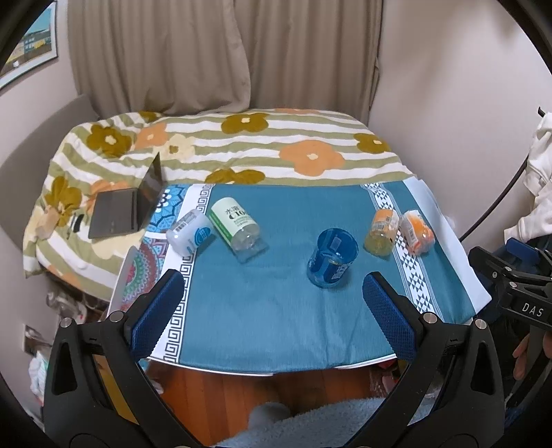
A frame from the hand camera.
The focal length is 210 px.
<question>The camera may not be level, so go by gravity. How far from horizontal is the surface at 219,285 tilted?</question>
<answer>0°.</answer>
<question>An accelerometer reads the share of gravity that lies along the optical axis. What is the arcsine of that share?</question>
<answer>50°.</answer>
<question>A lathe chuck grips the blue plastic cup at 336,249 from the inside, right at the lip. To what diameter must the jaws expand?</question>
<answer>5.8 centimeters.</answer>
